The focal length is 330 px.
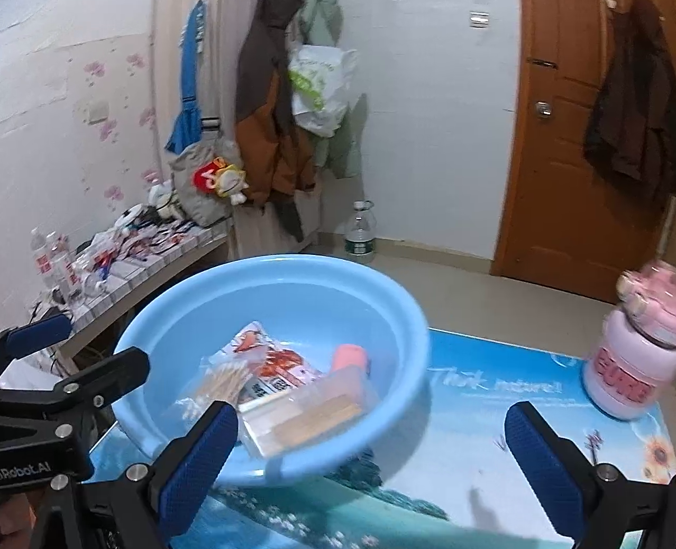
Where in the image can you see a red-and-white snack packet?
[270, 353]

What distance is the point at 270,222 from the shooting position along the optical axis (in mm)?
1415

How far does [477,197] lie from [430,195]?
0.791ft

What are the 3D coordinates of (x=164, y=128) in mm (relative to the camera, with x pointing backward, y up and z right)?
(-1159, 645, -762)

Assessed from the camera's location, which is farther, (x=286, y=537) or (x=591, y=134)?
(x=591, y=134)

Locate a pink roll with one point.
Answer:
[349,358]

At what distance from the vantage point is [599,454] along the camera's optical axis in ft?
0.642

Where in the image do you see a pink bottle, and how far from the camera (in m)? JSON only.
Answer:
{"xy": [640, 358], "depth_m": 0.194}

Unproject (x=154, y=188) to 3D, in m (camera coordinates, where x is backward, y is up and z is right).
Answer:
(-1.228, 0.395, -0.809)

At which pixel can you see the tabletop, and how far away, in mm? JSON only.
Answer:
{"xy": [423, 501], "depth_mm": 194}

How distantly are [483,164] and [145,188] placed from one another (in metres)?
1.548

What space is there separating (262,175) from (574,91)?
1.391m

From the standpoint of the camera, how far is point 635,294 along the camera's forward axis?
204mm

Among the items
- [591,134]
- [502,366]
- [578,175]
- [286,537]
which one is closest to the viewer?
[286,537]

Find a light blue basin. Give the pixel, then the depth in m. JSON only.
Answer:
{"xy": [275, 268], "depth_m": 0.351}

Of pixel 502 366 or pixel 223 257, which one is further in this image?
pixel 223 257

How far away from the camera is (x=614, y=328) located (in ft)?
0.762

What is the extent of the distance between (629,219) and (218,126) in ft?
6.032

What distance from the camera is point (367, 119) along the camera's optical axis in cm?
151.7

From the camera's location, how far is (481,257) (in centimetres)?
159.1

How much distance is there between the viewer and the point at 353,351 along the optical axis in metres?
0.297

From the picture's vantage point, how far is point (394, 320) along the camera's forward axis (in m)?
0.273
